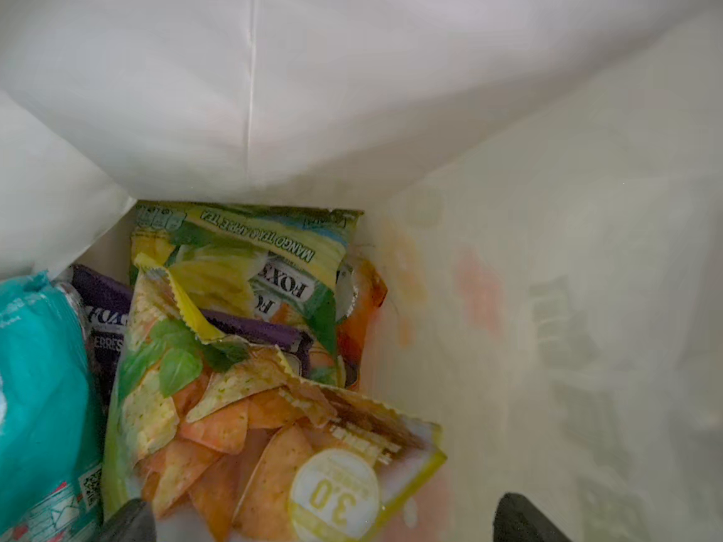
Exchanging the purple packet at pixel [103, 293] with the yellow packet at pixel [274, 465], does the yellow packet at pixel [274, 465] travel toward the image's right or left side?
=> left
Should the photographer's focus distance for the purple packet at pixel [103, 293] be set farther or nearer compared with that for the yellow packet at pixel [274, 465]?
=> farther
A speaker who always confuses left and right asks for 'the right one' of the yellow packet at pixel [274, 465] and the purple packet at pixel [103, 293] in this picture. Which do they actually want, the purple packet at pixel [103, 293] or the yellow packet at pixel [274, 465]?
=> the purple packet
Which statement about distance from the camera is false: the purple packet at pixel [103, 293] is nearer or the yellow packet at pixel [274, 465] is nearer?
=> the purple packet is nearer
